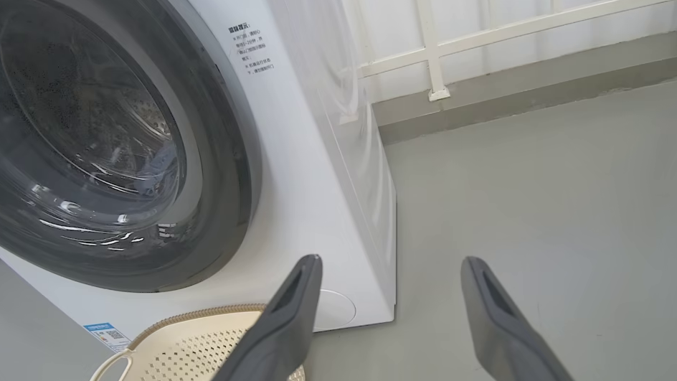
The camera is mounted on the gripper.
How far away does point x=393, y=13 sit from the point where this was shot in millimeters? Digits only.
Answer:
1065
From this vantage point, how far off is point x=503, y=117 in millimeters? Digits only.
Answer:
1037
Pick the farther one: point x=239, y=25 or point x=594, y=24.
Answer:
point x=594, y=24
